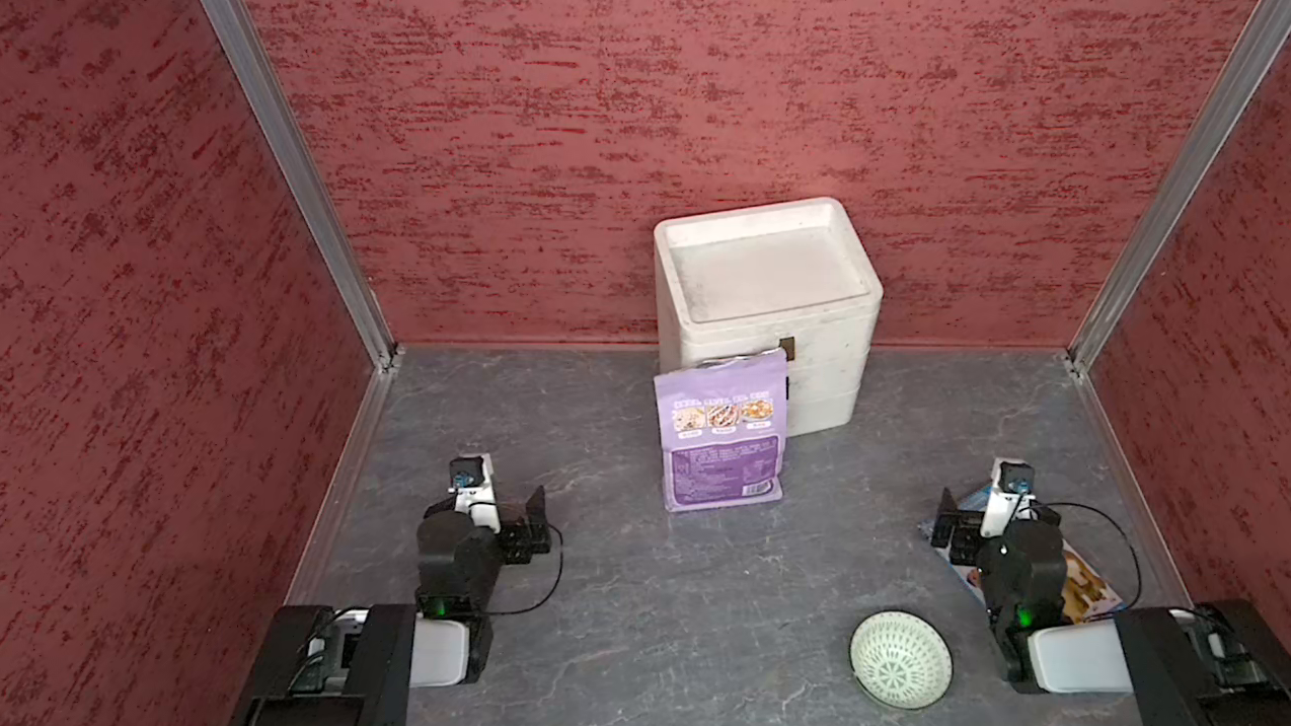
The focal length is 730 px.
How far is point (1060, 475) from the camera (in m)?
1.08
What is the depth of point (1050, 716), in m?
0.86
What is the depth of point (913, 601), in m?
0.95
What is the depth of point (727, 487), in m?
0.99
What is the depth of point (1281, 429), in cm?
85.2
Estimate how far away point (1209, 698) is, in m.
0.48
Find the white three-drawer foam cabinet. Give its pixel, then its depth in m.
(802, 280), 0.988 m
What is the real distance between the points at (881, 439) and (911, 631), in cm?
32.9
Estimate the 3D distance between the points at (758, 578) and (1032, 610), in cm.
34.7
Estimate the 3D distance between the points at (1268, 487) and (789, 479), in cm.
57.4
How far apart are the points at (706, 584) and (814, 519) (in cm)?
18.3
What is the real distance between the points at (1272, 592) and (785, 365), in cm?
63.2
